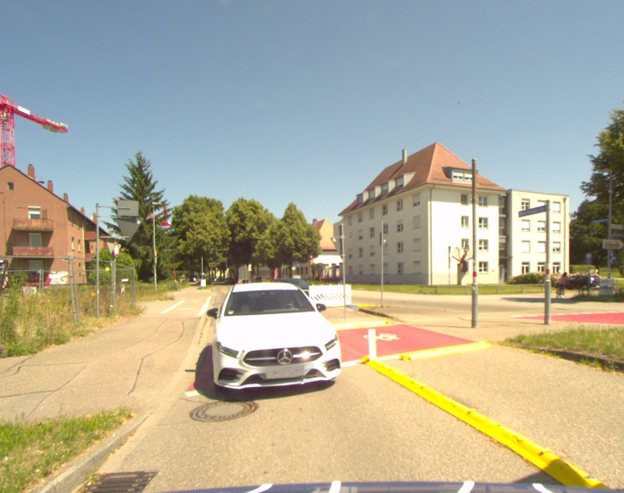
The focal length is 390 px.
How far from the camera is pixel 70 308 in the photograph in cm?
1146

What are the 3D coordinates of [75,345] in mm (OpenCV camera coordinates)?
(-5468, 2337, 9360)

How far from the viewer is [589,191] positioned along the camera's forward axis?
21415mm

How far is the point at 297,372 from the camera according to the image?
4842 millimetres

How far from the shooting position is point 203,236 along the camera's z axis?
219ft

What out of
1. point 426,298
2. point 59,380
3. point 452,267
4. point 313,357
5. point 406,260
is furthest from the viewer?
point 406,260

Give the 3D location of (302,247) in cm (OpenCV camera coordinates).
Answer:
(-92, 26, 5078)

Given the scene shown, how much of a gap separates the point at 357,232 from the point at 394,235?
1135 centimetres

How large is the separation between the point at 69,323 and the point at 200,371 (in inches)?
188

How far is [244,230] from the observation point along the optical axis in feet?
258

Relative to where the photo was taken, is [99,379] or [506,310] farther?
[506,310]

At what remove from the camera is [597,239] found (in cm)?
7220

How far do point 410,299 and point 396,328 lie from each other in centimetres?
1495

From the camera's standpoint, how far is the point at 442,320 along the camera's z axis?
1272 centimetres

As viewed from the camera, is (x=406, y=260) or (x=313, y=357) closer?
(x=313, y=357)

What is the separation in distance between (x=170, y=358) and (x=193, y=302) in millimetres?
20159

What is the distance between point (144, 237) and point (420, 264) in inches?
1426

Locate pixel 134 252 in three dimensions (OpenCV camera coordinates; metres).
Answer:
(-23.48, 1.07, 54.50)

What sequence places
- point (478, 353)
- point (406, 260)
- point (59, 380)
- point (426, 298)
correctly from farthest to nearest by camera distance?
point (406, 260)
point (426, 298)
point (478, 353)
point (59, 380)

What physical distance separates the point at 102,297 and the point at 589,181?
24.4 m

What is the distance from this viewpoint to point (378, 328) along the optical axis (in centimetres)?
1148

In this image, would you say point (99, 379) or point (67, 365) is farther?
point (67, 365)

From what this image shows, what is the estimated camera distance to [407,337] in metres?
9.87
